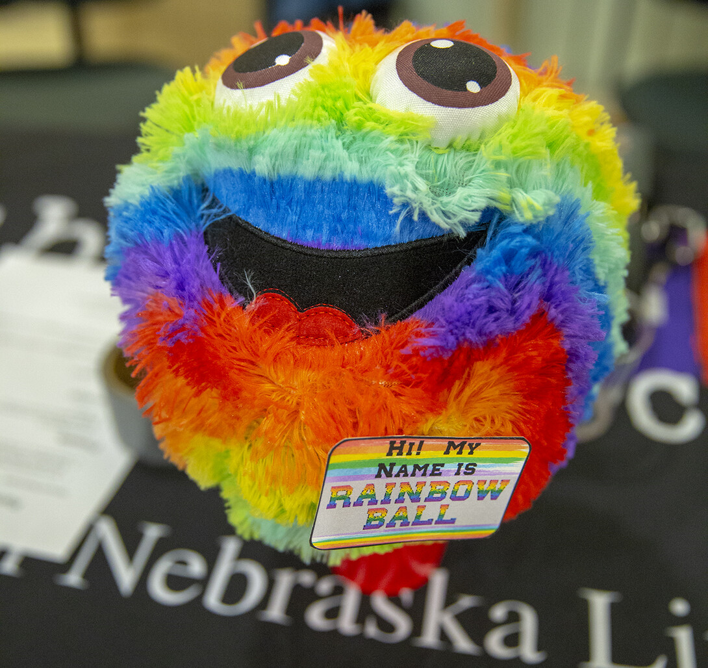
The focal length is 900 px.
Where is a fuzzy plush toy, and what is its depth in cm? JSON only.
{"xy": [365, 265], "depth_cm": 34.8}
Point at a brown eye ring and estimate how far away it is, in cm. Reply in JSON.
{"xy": [453, 72], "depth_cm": 34.1}
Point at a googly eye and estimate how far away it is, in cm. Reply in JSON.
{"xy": [447, 86], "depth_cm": 33.7}
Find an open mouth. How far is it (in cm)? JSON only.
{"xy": [340, 269], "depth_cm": 34.9}
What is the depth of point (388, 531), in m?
0.37
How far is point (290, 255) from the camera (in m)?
0.35
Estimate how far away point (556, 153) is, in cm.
34.7
